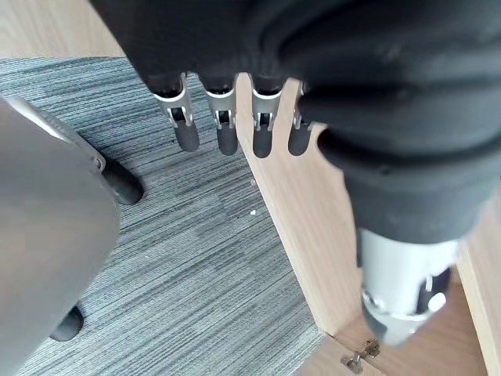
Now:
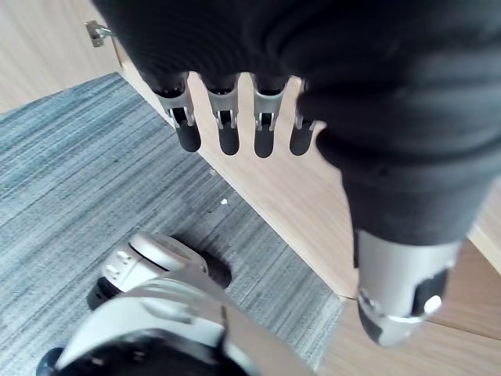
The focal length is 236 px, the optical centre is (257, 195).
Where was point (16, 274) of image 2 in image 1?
hidden
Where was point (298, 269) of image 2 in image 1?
[294, 294]
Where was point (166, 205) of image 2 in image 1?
[203, 198]
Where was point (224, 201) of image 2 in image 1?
[253, 212]
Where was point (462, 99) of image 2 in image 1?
on the gripper
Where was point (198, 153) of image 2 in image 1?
[246, 159]
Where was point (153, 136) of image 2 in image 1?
[213, 129]
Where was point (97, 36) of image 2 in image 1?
hidden
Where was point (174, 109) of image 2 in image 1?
on the gripper
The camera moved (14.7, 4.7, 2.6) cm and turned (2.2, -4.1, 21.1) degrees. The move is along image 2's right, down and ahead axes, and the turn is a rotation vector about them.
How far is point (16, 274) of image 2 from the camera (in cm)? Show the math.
Same point in image 1: hidden, so can't triangulate
Estimated depth ≈ 47.8 cm
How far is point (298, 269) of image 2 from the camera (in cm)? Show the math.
Same point in image 1: (294, 294)
Lens distortion: small
With the camera's turn undone = (294, 294) rotated by (-2.2, 4.1, -21.1) degrees = (348, 283)
Shift in x = 348 - 298 = 50 px
Pixels from centre = 348 - 257 = 91 px
Depth = (focal length * move right - pixels from centre * move ahead) / shift = (236 * 14.7 - 91 * 2.6) / 50 = (3469.2 - 236.6) / 50 = 3232.6 / 50 = 64.7 cm
